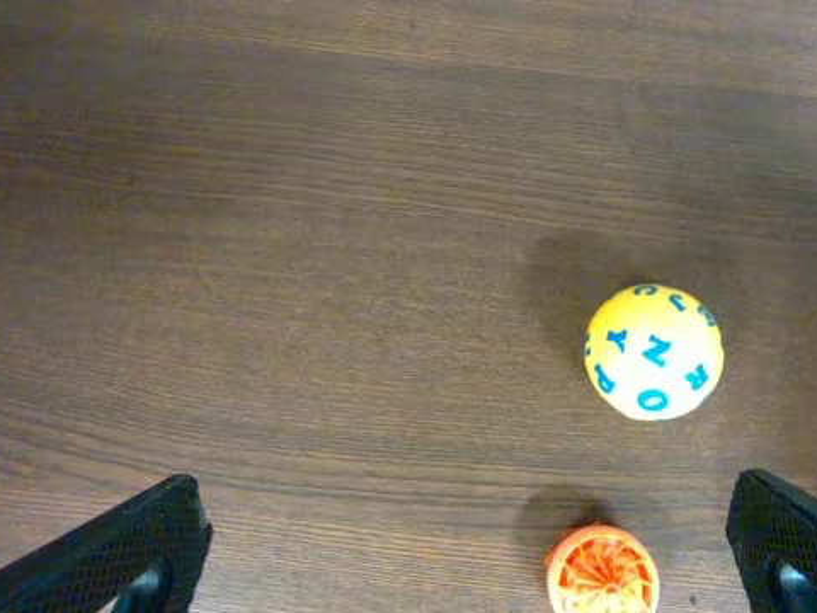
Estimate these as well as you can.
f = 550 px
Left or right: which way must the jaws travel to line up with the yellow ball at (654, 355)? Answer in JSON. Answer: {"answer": "right"}
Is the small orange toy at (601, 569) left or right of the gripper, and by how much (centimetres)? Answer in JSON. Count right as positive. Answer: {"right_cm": 6.1}
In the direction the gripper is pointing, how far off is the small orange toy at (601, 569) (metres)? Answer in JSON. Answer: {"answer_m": 0.107}
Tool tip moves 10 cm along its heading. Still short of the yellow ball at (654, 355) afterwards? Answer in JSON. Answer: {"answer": true}
